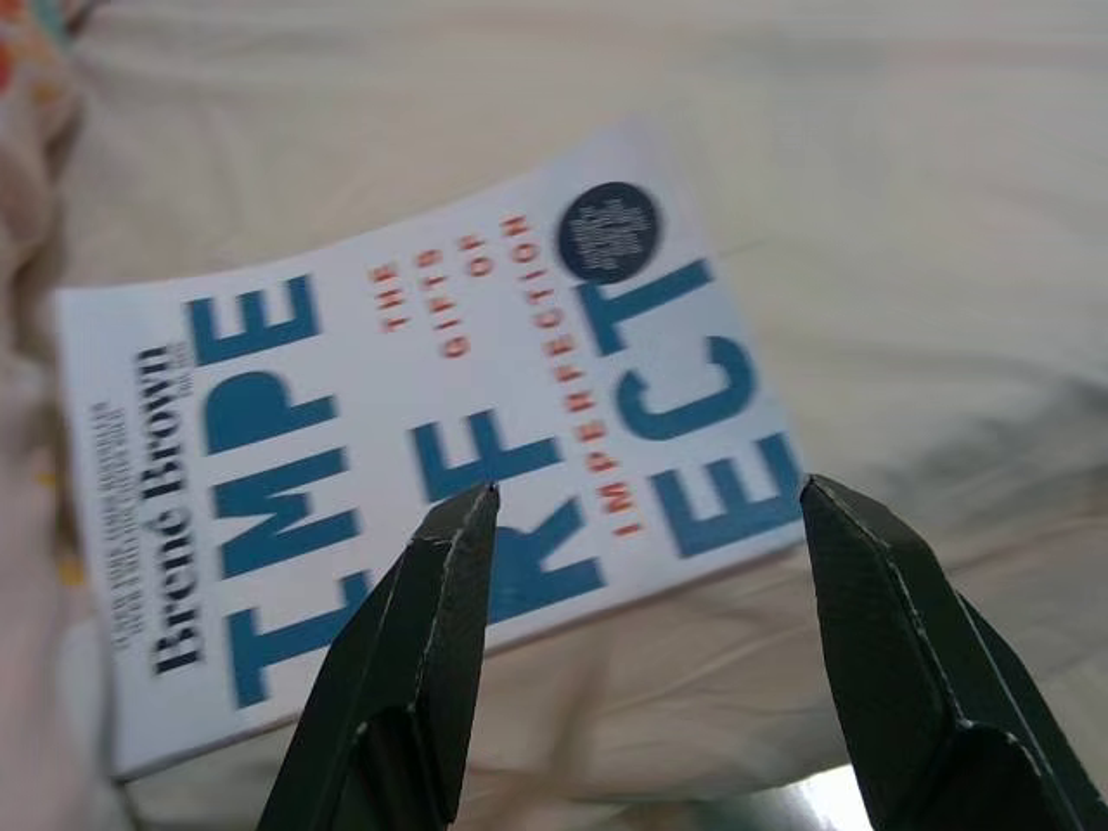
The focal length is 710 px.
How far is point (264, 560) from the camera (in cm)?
19.1
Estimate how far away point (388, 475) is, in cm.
20.1
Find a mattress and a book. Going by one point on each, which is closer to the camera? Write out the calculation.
Mattress: pixel (894, 160), depth ≈ 26.7 cm
Book: pixel (537, 336), depth ≈ 21.4 cm
Depths: 21.4 < 26.7
Closer: book
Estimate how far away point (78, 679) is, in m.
0.162
